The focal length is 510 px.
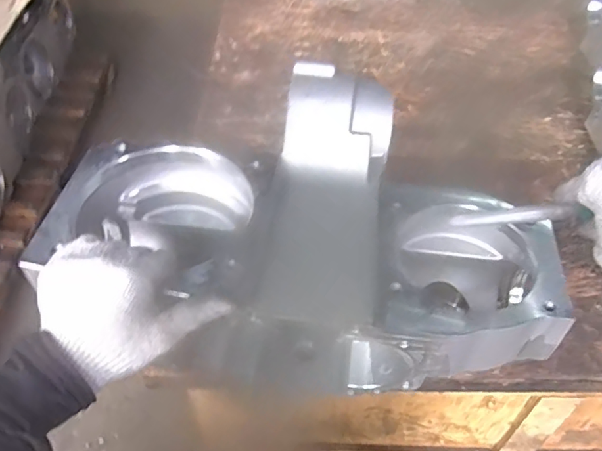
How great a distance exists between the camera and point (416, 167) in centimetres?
76.3

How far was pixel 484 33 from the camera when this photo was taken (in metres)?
1.050

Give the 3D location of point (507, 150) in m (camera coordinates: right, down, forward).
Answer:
(0.322, -0.118, 0.798)

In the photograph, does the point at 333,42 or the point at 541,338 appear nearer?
the point at 541,338

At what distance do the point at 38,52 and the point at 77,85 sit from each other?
0.159 meters

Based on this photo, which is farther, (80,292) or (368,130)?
(368,130)

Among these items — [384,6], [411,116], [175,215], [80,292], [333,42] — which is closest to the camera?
[80,292]

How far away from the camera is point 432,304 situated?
55.1 cm

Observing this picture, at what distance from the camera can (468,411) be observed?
823mm

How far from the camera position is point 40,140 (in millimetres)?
1412

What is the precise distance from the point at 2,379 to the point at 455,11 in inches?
42.95

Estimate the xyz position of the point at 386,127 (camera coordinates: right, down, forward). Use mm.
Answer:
(90, -103, 542)

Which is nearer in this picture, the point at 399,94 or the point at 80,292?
the point at 80,292

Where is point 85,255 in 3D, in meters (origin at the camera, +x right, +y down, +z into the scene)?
(-0.165, 0.023, 0.399)

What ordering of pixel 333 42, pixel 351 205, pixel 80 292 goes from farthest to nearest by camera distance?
pixel 333 42 > pixel 351 205 > pixel 80 292

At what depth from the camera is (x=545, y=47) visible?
101.9cm

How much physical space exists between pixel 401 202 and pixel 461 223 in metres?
0.066

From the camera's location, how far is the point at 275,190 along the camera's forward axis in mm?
492

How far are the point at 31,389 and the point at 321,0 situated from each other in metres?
0.979

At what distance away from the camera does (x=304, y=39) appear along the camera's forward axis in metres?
1.014

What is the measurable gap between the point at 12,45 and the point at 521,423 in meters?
1.452

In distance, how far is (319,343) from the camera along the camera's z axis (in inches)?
20.41

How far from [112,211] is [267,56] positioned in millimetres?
534
